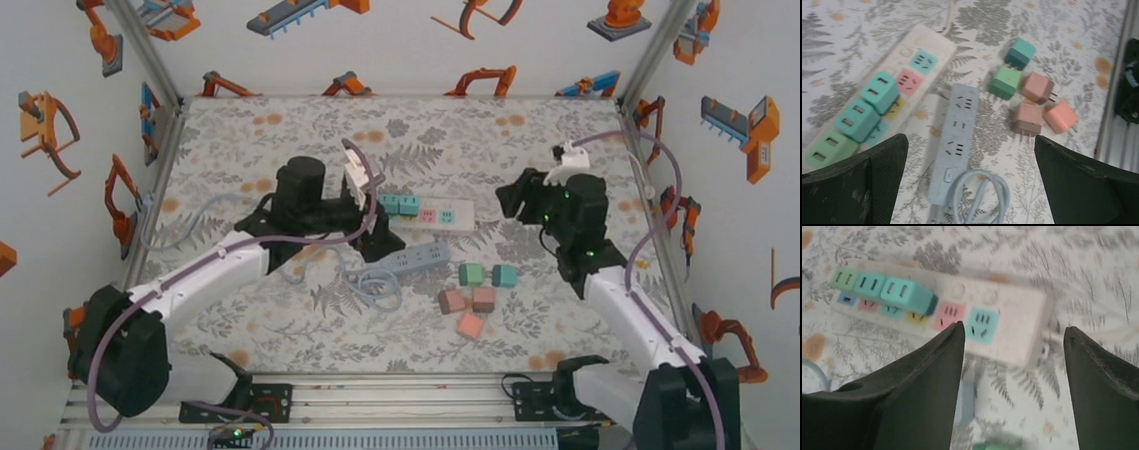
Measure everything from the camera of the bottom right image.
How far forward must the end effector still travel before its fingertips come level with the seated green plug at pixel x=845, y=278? about 15.9 centimetres
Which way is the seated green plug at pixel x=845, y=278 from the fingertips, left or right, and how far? left by 19.8 centimetres
